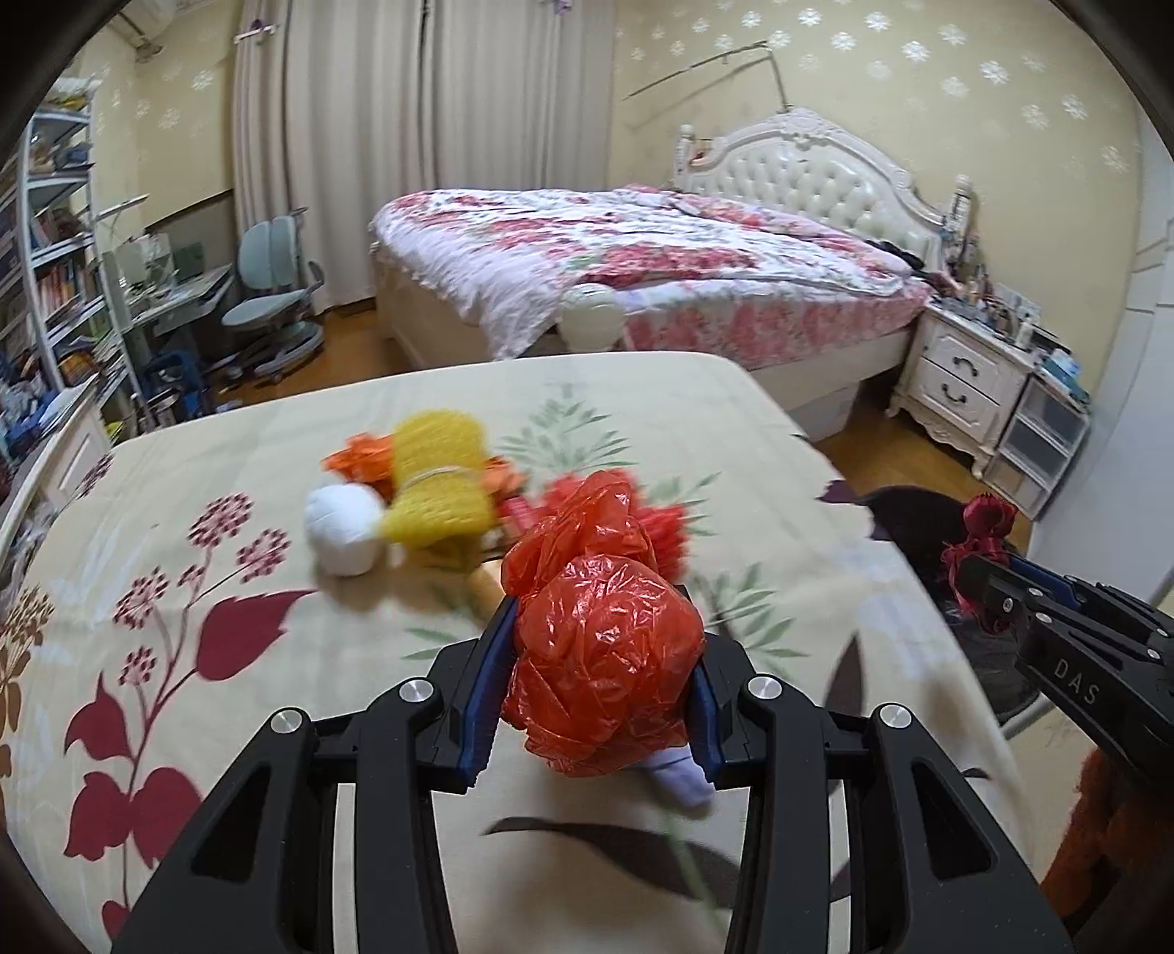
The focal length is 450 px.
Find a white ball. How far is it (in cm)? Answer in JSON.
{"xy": [344, 514], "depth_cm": 19.5}
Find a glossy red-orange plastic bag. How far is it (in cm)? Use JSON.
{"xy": [609, 643], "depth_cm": 8.3}
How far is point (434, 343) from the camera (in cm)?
132.6
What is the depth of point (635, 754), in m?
0.092
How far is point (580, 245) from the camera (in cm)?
74.9
